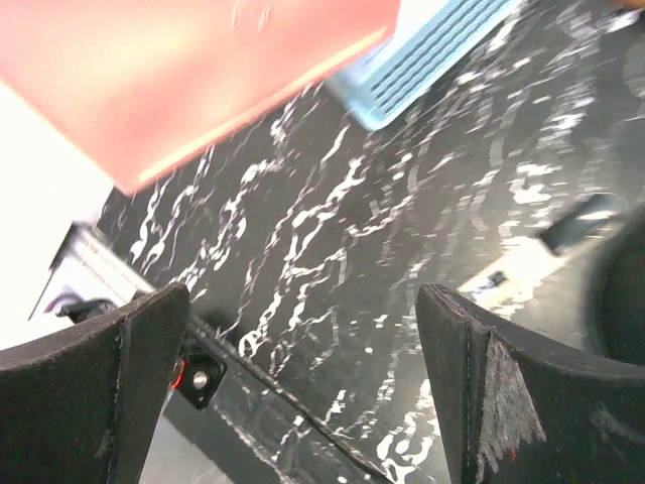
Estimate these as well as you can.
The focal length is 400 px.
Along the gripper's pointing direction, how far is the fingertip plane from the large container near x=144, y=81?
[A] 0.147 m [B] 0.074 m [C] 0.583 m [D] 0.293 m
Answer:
[A] 0.147 m
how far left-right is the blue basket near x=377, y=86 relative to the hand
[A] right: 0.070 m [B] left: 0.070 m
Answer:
[A] right: 0.070 m
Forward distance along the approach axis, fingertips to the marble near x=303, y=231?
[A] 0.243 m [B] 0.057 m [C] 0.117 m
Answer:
[A] 0.243 m
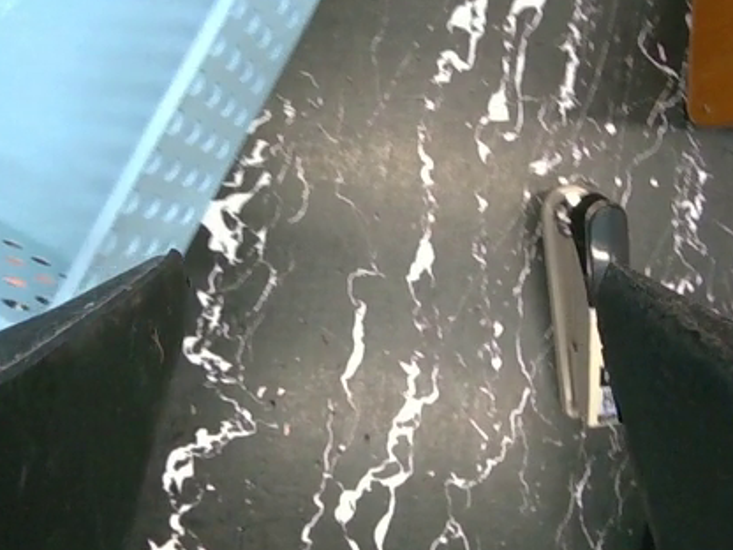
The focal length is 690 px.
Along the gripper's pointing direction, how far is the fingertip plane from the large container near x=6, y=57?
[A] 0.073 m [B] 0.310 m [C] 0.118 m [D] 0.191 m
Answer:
[D] 0.191 m
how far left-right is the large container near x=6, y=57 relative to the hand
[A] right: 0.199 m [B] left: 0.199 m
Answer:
[B] left: 0.199 m
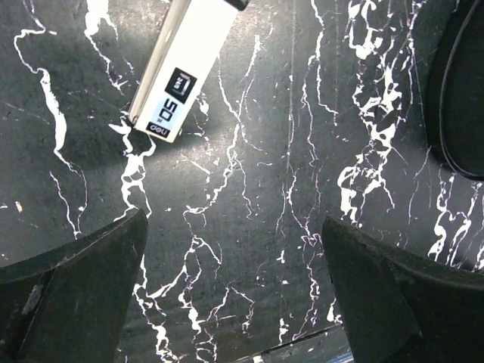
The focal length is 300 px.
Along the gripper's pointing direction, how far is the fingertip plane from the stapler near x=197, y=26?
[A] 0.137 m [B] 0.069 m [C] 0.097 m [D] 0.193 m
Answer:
[B] 0.069 m
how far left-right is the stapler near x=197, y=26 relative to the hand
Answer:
left: 0.018 m
